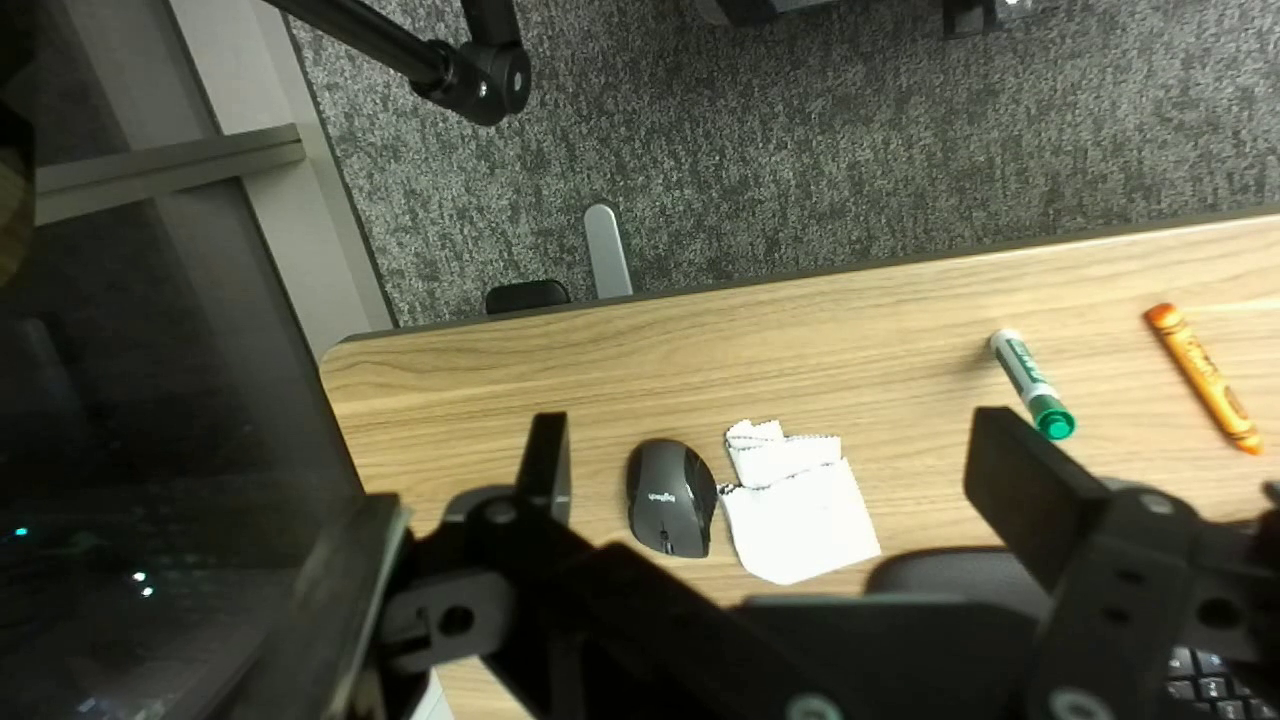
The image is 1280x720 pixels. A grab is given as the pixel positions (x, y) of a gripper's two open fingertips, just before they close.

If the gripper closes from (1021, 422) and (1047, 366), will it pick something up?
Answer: Yes

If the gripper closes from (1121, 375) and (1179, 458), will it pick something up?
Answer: No

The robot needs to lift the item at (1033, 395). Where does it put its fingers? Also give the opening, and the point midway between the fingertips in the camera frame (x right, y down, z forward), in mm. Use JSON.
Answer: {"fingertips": [[1029, 424], [1054, 372]], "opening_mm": 33, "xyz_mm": [221, 21, 406]}

